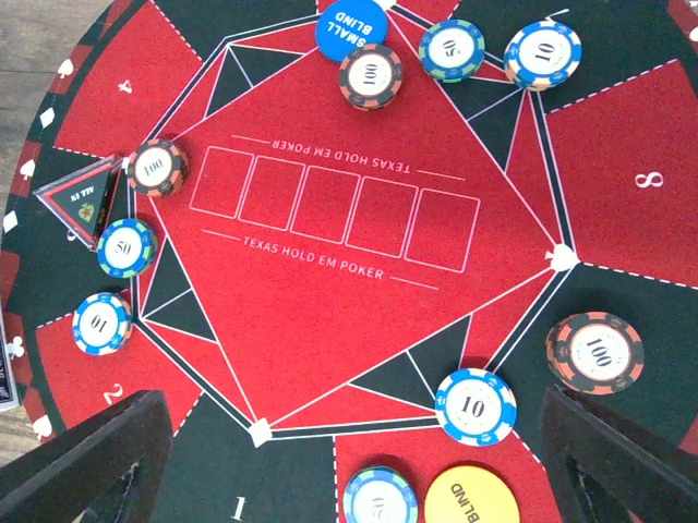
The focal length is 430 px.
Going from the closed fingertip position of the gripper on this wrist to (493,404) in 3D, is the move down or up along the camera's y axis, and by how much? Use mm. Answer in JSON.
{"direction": "down", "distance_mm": 42}

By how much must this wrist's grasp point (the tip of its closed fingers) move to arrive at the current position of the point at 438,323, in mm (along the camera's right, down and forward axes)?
(52, 1, 151)

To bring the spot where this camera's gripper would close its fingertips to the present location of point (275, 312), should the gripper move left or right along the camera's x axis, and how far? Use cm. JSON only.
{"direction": "left", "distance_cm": 4.6}

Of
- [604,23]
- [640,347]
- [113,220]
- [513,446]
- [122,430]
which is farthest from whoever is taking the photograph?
[113,220]

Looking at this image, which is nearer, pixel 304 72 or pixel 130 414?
pixel 130 414

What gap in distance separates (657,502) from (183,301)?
0.872 feet

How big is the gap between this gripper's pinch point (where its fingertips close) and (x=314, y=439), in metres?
0.170

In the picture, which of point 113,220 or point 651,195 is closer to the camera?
point 651,195

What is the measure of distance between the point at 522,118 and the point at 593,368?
0.148 metres

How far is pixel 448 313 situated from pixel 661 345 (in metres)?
0.111

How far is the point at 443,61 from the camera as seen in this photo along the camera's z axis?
0.864 feet

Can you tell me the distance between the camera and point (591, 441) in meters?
0.075

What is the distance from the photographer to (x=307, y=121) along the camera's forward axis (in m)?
0.282

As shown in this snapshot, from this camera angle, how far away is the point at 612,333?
0.210 meters

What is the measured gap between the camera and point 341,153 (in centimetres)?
27.3

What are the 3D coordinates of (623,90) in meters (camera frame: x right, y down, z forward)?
(0.162, -0.100, 0.246)

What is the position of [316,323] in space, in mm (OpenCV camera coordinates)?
(-18, 38, 259)

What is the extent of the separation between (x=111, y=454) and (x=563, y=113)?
274 millimetres

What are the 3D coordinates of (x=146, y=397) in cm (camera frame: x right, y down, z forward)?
(-4.1, 2.8, 8.7)

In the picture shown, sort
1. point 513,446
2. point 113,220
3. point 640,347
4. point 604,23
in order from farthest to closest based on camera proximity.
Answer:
point 113,220 > point 604,23 > point 513,446 > point 640,347

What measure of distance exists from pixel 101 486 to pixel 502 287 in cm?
21.6

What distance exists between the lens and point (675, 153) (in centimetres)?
23.6

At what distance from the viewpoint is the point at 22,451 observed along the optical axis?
0.287m

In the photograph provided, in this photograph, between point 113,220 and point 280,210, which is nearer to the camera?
point 280,210

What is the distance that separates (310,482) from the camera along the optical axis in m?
0.246

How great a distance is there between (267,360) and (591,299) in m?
0.190

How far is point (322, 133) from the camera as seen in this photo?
0.913 feet
